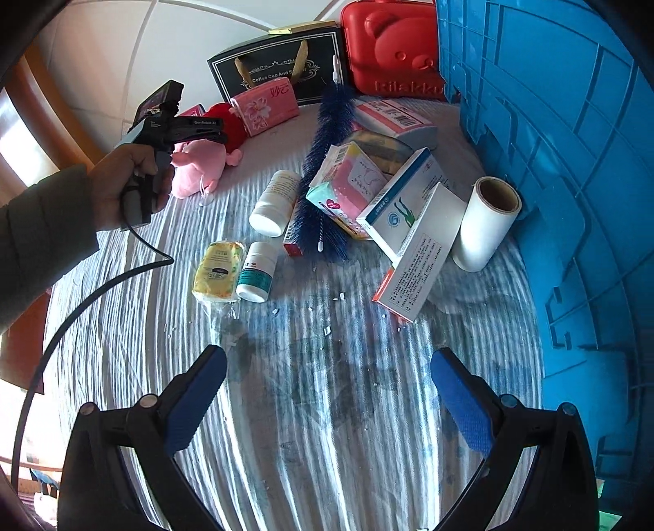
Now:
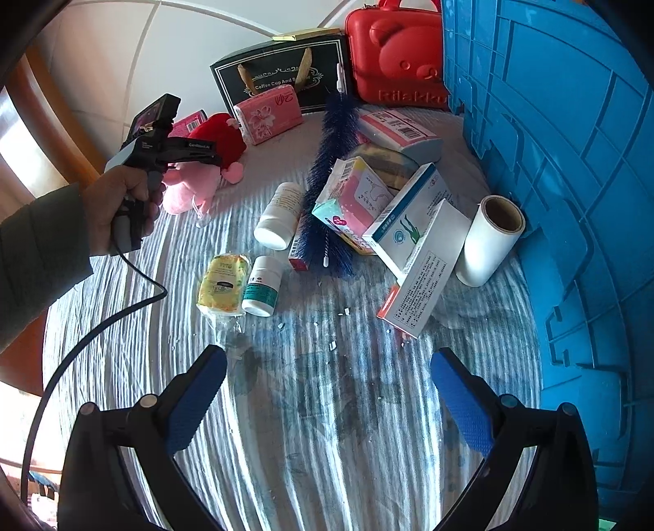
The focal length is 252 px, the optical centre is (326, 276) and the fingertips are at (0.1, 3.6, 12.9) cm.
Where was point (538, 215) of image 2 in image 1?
[533, 195]
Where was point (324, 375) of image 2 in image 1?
[318, 360]
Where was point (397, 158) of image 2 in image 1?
[392, 143]
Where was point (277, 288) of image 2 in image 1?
[272, 274]
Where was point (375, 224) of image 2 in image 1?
[369, 207]
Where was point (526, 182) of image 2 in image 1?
[521, 162]
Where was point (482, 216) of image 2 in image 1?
[477, 197]
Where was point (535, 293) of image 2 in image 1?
[534, 276]
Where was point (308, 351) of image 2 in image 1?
[303, 337]
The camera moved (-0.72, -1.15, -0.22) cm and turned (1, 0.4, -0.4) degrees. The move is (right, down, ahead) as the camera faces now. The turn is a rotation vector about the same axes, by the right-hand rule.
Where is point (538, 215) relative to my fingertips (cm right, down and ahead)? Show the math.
Same point in image 1: (533, 195)
Lens distortion: too large to triangulate
Depth ≈ 14.6 cm
Right of the camera ≈ 17.3 cm
Down from the camera ≈ -5.0 cm
From the fingertips = (right, down, depth) - fingertips = (17.3, -5.0, 14.6) - (0.1, 3.6, 12.9) = (17.2, -8.6, 1.7) cm
Would closing now pinch that exact spot? no
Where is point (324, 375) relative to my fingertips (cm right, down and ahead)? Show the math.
Same point in image 1: (318, 360)
Lens distortion: too large to triangulate
Depth ≈ 22.9 cm
Right of the camera ≈ -0.2 cm
Down from the camera ≈ 9.5 cm
From the fingertips = (right, down, depth) - fingertips = (-0.2, 9.5, 22.9) - (0.1, 3.6, 12.9) = (-0.3, 5.9, 10.0) cm
Would closing now pinch that exact spot? no
